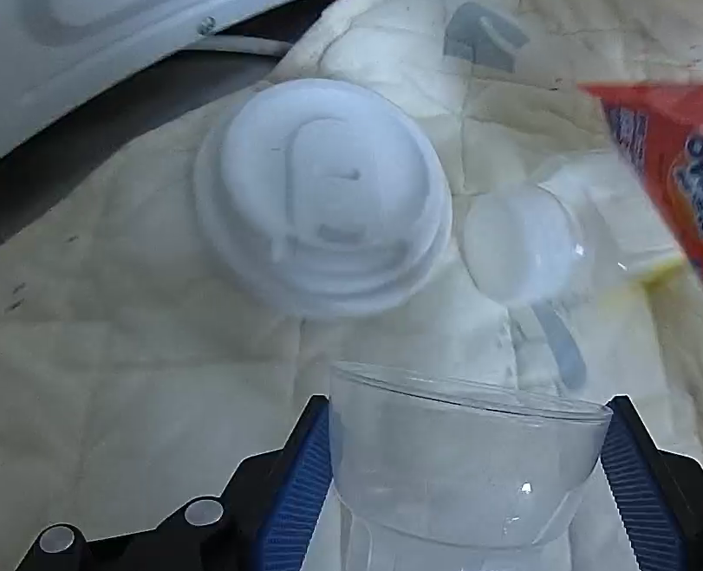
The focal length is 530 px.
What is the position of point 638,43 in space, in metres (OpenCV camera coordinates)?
(0.152, -0.136, 0.242)

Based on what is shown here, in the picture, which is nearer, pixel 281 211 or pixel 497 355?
pixel 281 211

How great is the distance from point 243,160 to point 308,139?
0.93 inches

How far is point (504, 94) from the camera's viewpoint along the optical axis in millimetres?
234

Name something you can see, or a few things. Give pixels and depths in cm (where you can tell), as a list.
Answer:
- clear plastic cup (458,491)
- clear plastic bottle (534,249)
- white cup lid (322,204): 16.8 cm

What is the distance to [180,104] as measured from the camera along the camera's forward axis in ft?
0.642

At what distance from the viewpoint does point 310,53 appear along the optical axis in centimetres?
20.4

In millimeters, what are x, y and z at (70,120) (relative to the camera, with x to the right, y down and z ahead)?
(-110, -60, 176)

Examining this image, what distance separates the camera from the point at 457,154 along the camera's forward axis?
0.714ft

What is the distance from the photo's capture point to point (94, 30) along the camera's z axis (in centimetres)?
15.0

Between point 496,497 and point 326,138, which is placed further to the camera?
point 326,138

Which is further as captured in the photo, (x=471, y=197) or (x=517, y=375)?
(x=471, y=197)

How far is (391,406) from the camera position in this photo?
9.6cm

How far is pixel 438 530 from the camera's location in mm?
98

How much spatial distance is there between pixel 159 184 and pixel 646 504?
6.62 inches

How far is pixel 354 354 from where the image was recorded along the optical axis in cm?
16.9

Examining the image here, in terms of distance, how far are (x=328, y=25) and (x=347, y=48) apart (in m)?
0.014

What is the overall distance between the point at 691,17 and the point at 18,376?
0.310m
